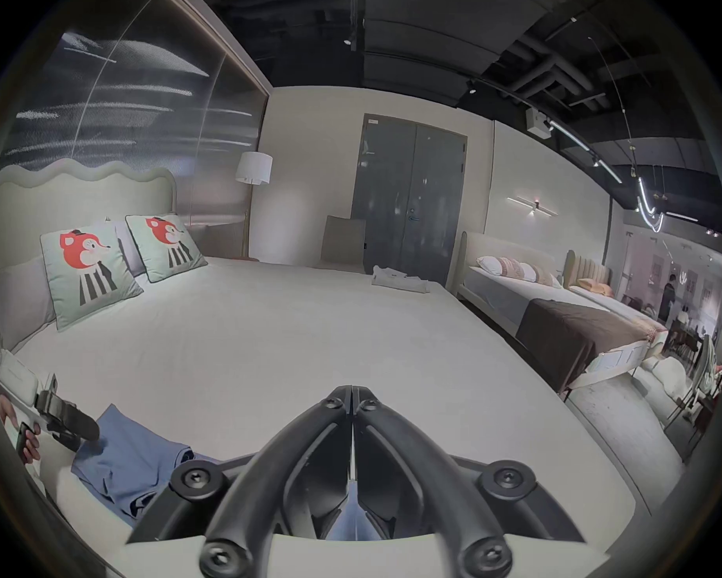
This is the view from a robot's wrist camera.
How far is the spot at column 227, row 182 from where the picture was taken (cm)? 201 cm.
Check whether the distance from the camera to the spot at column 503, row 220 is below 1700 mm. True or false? False.
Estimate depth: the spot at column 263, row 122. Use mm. 2312 mm.
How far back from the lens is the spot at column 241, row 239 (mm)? 2542 mm.
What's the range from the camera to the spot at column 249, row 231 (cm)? 269 cm.
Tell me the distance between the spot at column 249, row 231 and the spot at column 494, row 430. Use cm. 313 cm.
